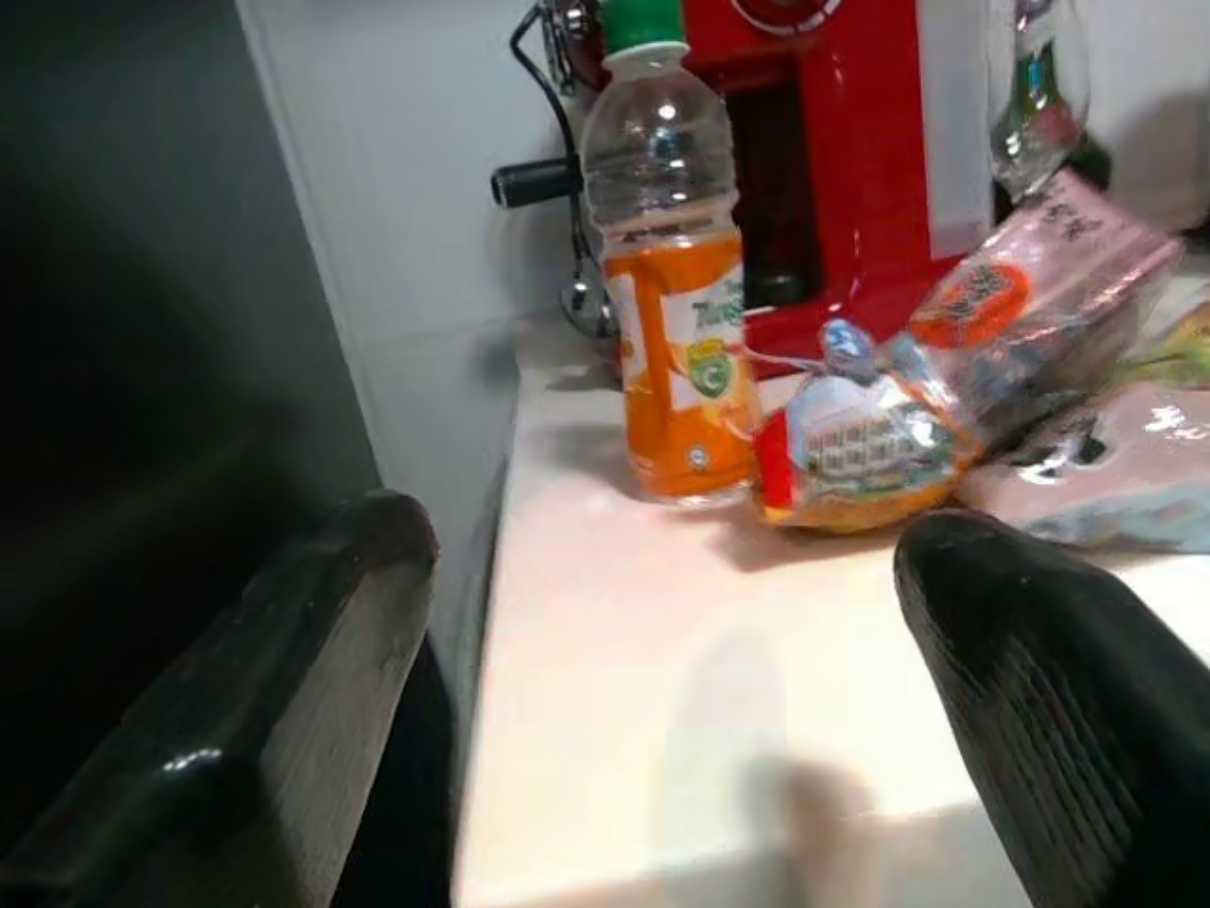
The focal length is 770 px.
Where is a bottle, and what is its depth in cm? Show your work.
Position in the image: (674, 282)
Edges: (600, 257), (741, 243)
Span in pixels = sqrt((741 - 600)^2 + (257 - 243)^2) = 142 px
Actual span ≈ 5.3 cm
Distance from the camera = focal length * actual span / span in pixels = 770 * 5.3 / 142 = 28.7 cm
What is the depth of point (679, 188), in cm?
27.6
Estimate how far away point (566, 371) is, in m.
0.588
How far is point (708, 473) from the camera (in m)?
0.297
